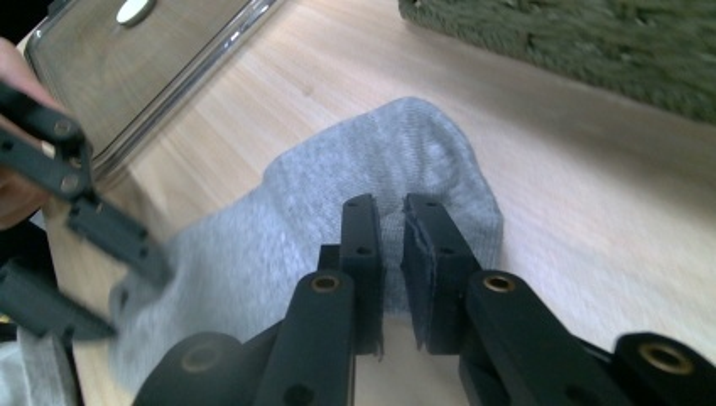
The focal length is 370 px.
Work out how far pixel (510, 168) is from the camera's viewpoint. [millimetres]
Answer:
112 mm
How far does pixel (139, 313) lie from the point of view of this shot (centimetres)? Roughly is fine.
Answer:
13 cm
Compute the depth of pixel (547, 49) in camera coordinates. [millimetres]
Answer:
114 mm
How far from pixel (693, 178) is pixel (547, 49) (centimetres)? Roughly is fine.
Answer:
5 cm
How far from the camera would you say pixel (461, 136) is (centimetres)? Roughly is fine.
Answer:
11 cm
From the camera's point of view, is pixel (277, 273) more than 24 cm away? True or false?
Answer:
false
